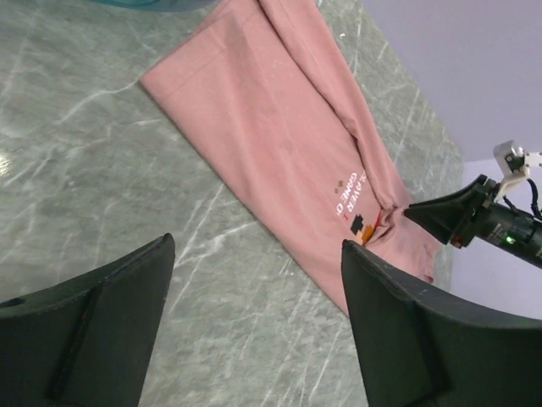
Figure out the distance from the fingertips to the shirt @ (279, 144). [cm] Reply in plain English.
Answer:
The gap between the jaw tips and the shirt @ (279, 144) is about 25.9 centimeters.
